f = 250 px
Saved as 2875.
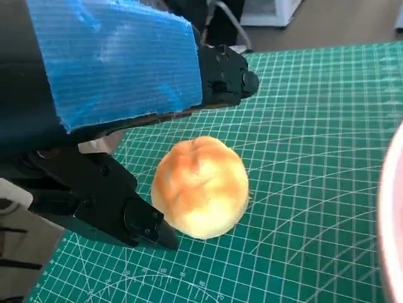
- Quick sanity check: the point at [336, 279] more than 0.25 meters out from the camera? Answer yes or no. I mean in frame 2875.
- no
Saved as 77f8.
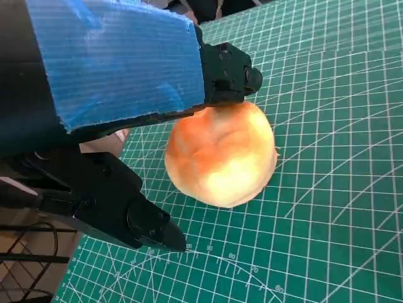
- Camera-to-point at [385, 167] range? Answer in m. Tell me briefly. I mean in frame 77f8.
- 0.135 meters or so.
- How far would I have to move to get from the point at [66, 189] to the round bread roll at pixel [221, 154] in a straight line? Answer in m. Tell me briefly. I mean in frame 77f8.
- It comes to 0.082 meters.
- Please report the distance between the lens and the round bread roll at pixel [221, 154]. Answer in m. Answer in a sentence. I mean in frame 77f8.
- The round bread roll at pixel [221, 154] sits about 0.137 meters away.
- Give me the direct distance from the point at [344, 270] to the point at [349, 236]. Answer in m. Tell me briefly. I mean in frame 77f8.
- Roughly 0.017 meters in a straight line.
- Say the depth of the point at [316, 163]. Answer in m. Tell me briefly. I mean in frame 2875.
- I'd say 0.200 meters.
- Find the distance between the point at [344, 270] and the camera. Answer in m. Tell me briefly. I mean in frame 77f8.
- I'd say 0.120 meters.
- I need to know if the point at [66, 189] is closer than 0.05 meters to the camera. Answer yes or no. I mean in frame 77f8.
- no
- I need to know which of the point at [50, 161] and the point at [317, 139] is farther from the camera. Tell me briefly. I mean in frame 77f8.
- My answer is the point at [317, 139].
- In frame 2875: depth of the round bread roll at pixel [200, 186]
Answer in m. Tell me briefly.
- 0.162 meters from the camera.
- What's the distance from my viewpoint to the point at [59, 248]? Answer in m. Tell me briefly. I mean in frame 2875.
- Its depth is about 0.224 meters.
